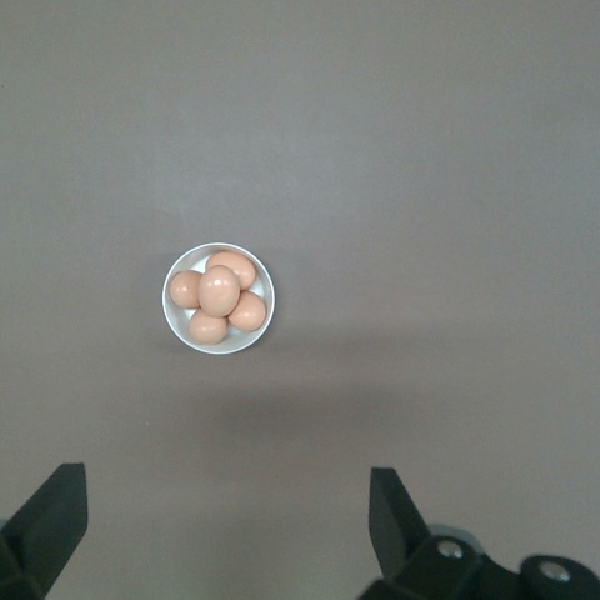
Q: Say the bowl @ (176, 323) is blown leftward. Does it drift toward the edge or the middle of the image?
A: the edge
Q: Would the bowl @ (176, 323) sit on the left once the photo is rotated through 180 degrees?
A: no
